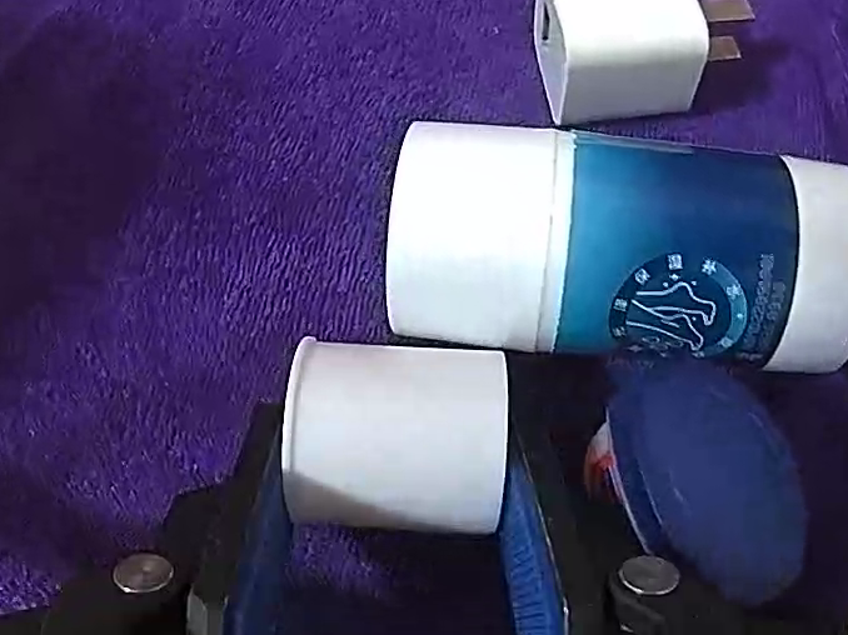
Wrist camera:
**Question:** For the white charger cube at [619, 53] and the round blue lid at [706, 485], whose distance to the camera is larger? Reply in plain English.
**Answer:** Of the white charger cube at [619, 53] and the round blue lid at [706, 485], the one farther from the camera is the white charger cube.

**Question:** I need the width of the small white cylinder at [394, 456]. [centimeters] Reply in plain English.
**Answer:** To grasp the small white cylinder at [394, 456], the gripper must open about 3.2 cm.

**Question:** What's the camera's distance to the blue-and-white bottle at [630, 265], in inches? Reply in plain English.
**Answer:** Measured from the camera, the blue-and-white bottle at [630, 265] is 4.1 in away.

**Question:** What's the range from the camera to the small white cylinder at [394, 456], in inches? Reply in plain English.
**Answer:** Measured from the camera, the small white cylinder at [394, 456] is 4.1 in away.

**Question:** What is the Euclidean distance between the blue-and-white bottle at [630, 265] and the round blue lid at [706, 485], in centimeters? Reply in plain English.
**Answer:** The distance from the blue-and-white bottle at [630, 265] to the round blue lid at [706, 485] is 3.3 cm.

